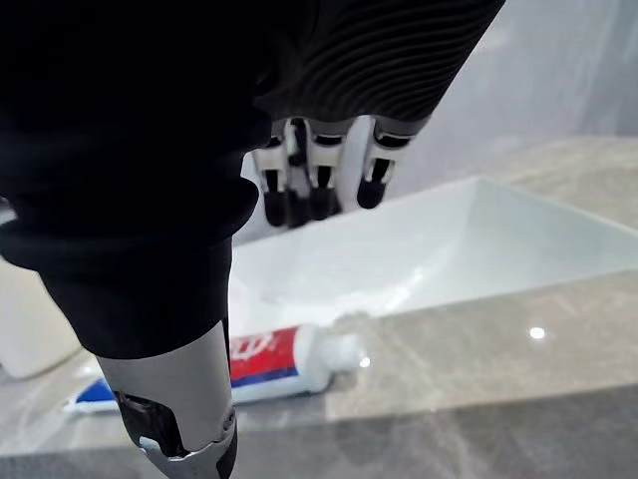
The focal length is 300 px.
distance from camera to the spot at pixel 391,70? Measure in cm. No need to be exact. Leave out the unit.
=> 7
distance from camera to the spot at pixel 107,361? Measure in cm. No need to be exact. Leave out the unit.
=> 6
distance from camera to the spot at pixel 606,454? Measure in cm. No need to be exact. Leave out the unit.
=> 10
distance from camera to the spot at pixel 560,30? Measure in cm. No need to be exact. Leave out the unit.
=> 41
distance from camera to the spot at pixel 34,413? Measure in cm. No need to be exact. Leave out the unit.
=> 22
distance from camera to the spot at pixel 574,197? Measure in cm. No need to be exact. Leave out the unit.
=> 23
